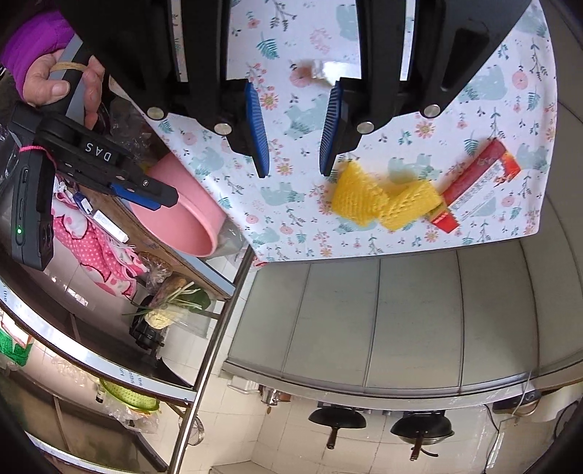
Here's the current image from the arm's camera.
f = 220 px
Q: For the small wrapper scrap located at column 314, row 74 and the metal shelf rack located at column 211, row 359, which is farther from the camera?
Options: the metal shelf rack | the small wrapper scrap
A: the metal shelf rack
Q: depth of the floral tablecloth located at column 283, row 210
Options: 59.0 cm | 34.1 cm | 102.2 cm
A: 34.1 cm
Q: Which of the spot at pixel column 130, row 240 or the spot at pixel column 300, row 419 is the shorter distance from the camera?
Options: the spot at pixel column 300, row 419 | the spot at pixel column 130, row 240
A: the spot at pixel column 130, row 240
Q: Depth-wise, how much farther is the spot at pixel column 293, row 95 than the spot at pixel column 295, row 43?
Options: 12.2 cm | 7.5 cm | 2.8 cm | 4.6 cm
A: 4.6 cm
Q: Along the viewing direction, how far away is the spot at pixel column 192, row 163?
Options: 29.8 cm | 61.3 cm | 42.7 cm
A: 29.8 cm
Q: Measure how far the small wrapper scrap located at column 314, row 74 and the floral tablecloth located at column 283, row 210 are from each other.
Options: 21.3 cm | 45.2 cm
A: 21.3 cm
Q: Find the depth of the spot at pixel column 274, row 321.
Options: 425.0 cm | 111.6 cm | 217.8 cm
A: 111.6 cm
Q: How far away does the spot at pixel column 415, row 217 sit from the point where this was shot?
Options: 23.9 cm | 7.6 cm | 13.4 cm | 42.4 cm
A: 23.9 cm
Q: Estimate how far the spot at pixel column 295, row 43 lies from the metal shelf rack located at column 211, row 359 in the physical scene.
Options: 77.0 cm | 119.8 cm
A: 77.0 cm
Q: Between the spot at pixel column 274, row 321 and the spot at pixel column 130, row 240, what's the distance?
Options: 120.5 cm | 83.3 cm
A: 83.3 cm
